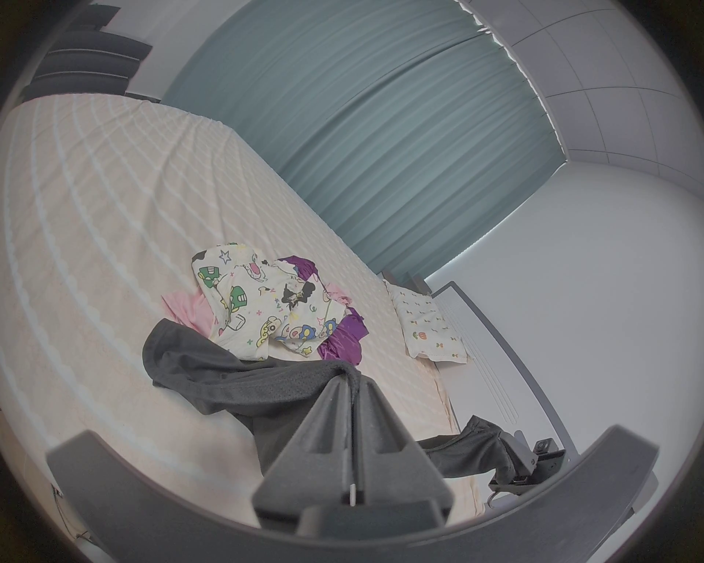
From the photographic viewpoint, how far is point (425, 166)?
134.5 cm

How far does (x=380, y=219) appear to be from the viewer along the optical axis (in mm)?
1563

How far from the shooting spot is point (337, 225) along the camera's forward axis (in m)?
1.590

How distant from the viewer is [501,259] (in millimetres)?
1247

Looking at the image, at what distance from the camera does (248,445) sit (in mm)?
181

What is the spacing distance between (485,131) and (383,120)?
3.017 feet

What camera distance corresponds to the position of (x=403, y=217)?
1.553 metres

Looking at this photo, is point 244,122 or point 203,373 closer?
point 203,373

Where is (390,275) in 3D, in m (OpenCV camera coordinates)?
(0.379, -0.056, 1.793)

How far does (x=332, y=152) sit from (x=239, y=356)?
5.036 ft

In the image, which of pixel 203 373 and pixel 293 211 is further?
pixel 293 211

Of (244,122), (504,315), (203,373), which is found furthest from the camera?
(244,122)

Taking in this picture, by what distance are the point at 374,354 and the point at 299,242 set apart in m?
0.491

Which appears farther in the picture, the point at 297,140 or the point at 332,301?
the point at 297,140

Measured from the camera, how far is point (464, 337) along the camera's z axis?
3.439ft

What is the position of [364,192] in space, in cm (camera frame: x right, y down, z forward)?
(11.5, -71.9, 145.6)

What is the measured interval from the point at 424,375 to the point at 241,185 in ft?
3.833

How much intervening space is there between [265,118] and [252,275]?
1605mm

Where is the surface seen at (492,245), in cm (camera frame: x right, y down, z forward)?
(125.1, -31.9, 142.1)

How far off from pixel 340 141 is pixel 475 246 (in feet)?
4.915

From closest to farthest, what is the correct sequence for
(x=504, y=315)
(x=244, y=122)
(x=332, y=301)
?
(x=332, y=301), (x=504, y=315), (x=244, y=122)

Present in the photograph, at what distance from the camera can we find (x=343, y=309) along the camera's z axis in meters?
0.422

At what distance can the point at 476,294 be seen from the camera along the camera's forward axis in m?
1.226
